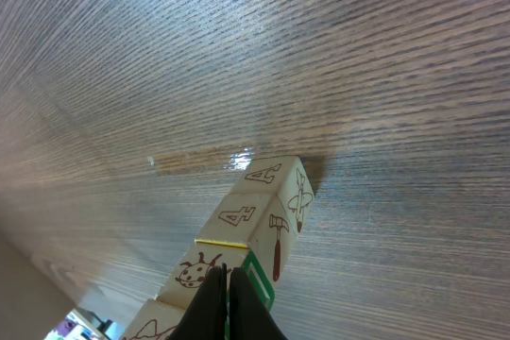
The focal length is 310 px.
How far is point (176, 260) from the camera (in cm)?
31.2
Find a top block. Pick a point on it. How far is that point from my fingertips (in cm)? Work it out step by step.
Where the fingertips would meet: pixel (226, 281), depth ≈ 9.5 cm
Top block: pixel (273, 175), depth ≈ 14.9 cm
Forward = object depth - fingertip depth = 14.9 - 9.5 = 5.4 cm
Right of the fingertips ≈ 2.2 cm
Down from the fingertips ≈ -3.2 cm
Total distance = sqrt(forward^2 + right^2 + down^2) = sqrt(5.4^2 + 2.2^2 + (-3.2)^2) = 6.7 cm
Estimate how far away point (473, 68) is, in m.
0.10
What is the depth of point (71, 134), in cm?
25.5
